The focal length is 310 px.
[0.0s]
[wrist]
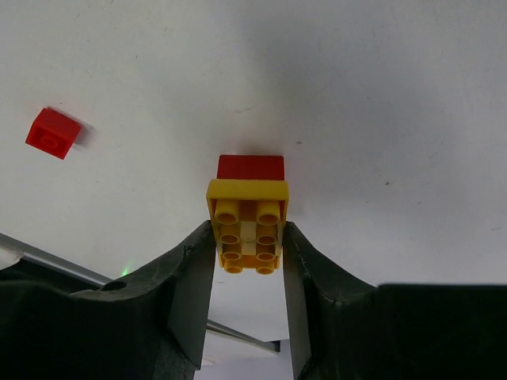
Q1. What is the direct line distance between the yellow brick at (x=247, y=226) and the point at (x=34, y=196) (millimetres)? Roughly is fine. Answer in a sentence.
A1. The distance separating the yellow brick at (x=247, y=226) and the point at (x=34, y=196) is roughly 139mm.

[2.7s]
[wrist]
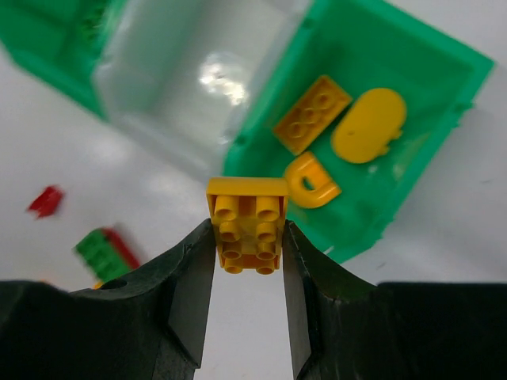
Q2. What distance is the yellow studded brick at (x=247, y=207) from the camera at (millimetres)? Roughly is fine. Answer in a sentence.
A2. Relative to the camera, the yellow studded brick at (x=247, y=207) sits at a depth of 126mm.

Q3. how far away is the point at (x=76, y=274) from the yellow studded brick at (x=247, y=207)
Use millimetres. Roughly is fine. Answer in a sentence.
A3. The point at (x=76, y=274) lies at a distance from the yellow studded brick at (x=247, y=207) of about 315mm.

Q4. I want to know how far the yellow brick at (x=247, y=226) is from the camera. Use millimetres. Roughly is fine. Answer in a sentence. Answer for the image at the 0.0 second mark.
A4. The image puts the yellow brick at (x=247, y=226) at a depth of 130mm.

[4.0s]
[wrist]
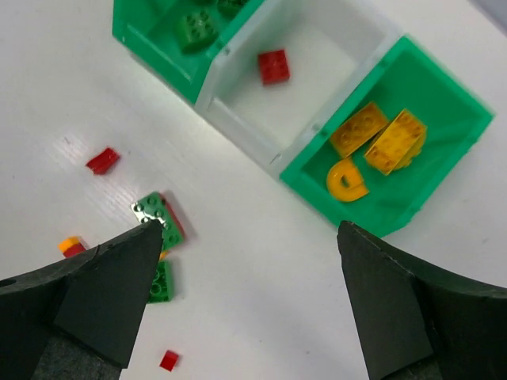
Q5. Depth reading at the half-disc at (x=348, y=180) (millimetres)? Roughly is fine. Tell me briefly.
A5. The half-disc at (x=348, y=180) appears at a camera distance of 360mm.

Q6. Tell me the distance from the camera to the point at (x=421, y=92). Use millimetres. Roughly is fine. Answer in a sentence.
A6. As far as I can tell, the point at (x=421, y=92) is 329mm from the camera.

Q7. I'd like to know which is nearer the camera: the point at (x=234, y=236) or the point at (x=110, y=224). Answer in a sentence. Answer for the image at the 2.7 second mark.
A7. Of the point at (x=234, y=236) and the point at (x=110, y=224), the shallower in depth is the point at (x=234, y=236).

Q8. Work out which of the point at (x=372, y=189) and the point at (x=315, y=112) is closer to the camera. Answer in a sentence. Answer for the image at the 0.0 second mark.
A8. Of the two, the point at (x=372, y=189) and the point at (x=315, y=112), the one nearest the camera is the point at (x=315, y=112).

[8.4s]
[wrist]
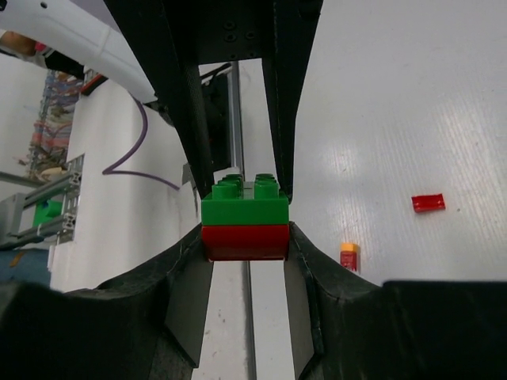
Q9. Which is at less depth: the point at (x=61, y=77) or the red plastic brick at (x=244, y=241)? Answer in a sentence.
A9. Of the point at (x=61, y=77) and the red plastic brick at (x=244, y=241), the shallower in depth is the red plastic brick at (x=244, y=241).

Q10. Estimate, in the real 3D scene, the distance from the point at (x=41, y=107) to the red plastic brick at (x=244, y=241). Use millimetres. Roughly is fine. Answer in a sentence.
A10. The point at (x=41, y=107) and the red plastic brick at (x=244, y=241) sit about 2467mm from each other.

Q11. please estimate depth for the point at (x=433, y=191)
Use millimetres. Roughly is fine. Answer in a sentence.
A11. In camera coordinates, the point at (x=433, y=191) has a depth of 359mm.

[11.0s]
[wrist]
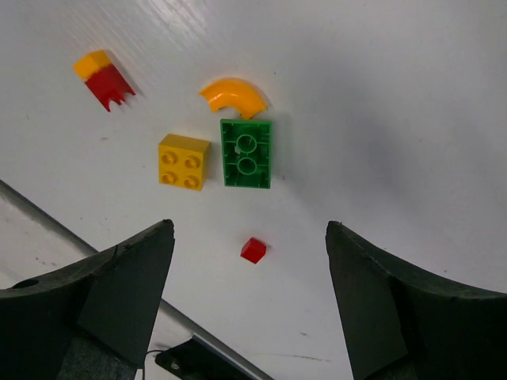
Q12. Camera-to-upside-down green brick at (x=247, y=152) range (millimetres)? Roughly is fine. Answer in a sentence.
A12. The image puts the upside-down green brick at (x=247, y=152) at a depth of 200mm.

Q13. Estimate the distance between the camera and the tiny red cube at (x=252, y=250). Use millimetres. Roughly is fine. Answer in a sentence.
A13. The range from the camera to the tiny red cube at (x=252, y=250) is 263mm.

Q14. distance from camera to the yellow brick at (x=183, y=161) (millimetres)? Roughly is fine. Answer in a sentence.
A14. As far as I can tell, the yellow brick at (x=183, y=161) is 211mm from the camera.

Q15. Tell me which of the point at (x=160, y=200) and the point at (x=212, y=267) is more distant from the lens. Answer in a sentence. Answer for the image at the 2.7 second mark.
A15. Between the point at (x=160, y=200) and the point at (x=212, y=267), the one lying at greater depth is the point at (x=160, y=200).

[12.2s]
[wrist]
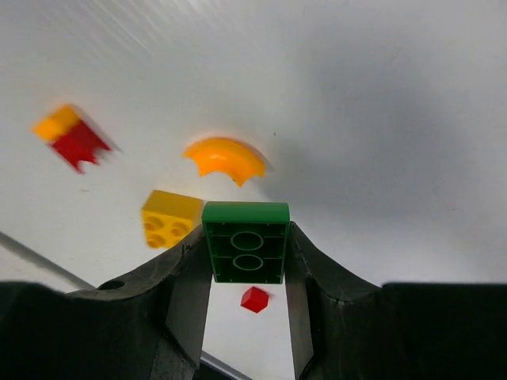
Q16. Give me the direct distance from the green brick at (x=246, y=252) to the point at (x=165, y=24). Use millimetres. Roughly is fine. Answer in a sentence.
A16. The direct distance between the green brick at (x=246, y=252) and the point at (x=165, y=24) works out to 100mm.

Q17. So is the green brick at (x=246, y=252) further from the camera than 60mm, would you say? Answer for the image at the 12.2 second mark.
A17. yes

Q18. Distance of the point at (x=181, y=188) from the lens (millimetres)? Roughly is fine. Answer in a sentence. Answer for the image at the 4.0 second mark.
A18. The camera sees the point at (x=181, y=188) at a depth of 371mm.

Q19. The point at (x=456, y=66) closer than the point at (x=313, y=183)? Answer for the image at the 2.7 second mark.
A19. yes

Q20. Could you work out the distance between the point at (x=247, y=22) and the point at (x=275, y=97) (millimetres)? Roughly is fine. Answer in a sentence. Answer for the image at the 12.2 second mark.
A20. Taking depth into account, the point at (x=247, y=22) and the point at (x=275, y=97) are 33mm apart.

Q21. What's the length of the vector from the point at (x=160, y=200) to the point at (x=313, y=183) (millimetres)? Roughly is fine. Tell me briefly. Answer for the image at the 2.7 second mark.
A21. The point at (x=160, y=200) and the point at (x=313, y=183) are 158mm apart.

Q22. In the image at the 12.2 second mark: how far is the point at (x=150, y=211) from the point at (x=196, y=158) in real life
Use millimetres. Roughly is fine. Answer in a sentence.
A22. In the real scene, the point at (x=196, y=158) and the point at (x=150, y=211) are separated by 44mm, point to point.

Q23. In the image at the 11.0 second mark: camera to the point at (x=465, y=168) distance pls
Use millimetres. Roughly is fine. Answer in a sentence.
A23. The z-distance from the camera to the point at (x=465, y=168) is 212mm.

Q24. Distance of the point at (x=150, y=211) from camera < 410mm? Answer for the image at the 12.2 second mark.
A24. yes

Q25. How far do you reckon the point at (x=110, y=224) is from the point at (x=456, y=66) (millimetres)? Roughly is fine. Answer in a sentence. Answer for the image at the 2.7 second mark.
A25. distance from the point at (x=110, y=224) to the point at (x=456, y=66) is roughly 341mm

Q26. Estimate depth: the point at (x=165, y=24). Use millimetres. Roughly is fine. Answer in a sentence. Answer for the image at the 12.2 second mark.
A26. In camera coordinates, the point at (x=165, y=24) has a depth of 126mm.

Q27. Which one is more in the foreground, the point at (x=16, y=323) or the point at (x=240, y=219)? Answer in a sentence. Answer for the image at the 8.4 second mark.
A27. Out of the point at (x=16, y=323) and the point at (x=240, y=219), closest to the camera is the point at (x=16, y=323).

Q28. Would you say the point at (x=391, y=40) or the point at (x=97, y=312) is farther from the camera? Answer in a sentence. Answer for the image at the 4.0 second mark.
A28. Out of the point at (x=391, y=40) and the point at (x=97, y=312), the one further from the camera is the point at (x=391, y=40).

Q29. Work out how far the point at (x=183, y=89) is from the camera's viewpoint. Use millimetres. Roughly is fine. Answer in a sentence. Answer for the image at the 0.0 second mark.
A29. Relative to the camera, the point at (x=183, y=89) sits at a depth of 124mm.

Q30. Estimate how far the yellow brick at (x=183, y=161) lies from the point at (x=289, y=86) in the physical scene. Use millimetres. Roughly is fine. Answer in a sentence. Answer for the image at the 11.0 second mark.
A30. The 3D distance between the point at (x=289, y=86) and the yellow brick at (x=183, y=161) comes to 85mm.

